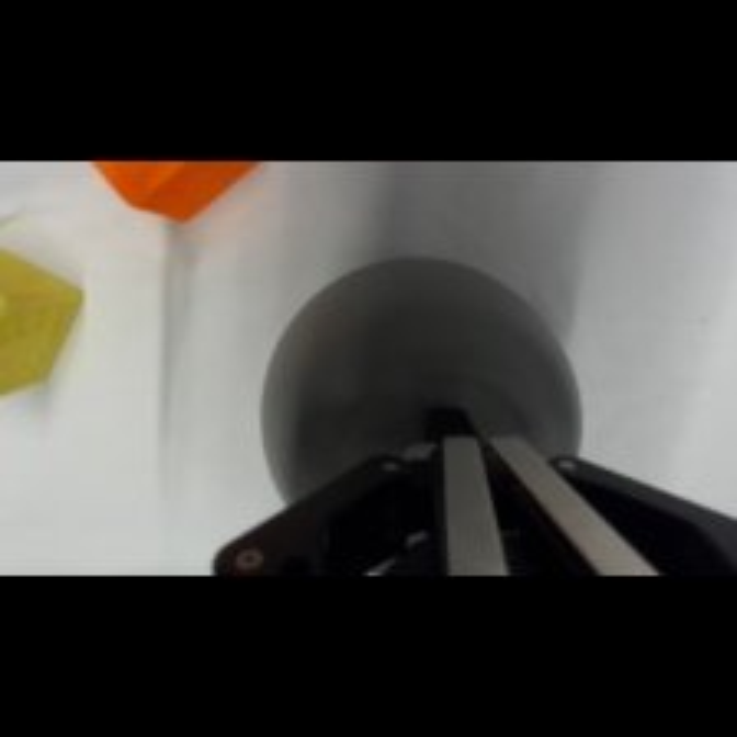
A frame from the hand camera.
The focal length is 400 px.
Pixel (159, 498) or pixel (41, 231), which one's closer?
Pixel (41, 231)

Locate an orange cube and estimate the distance from the camera (inches). Don't guess: give none if it isn't shown.
(169, 182), 6.0 in

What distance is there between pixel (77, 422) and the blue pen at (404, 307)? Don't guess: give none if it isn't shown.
none

What distance separates pixel (228, 278) from pixel (330, 235)?
About 2.2 in

Find a grey bowl and give the pixel. Don't guess: give none if it isn't shown.
(419, 370)

Point to a yellow cube. Don't guess: give none if it isn't shown.
(34, 317)

